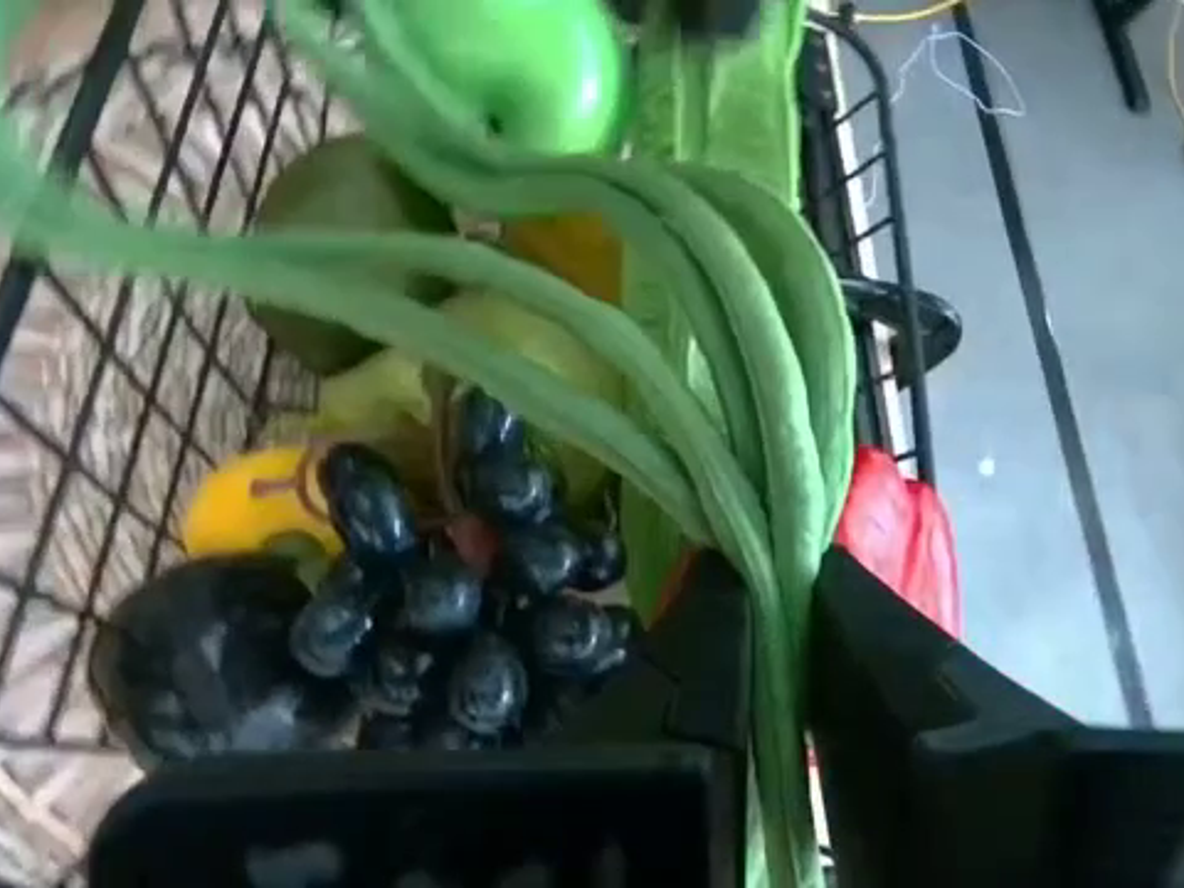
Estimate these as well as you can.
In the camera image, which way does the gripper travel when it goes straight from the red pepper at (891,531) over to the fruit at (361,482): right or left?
left
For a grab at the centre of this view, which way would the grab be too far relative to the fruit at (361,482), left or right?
right
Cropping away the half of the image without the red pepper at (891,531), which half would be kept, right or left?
right
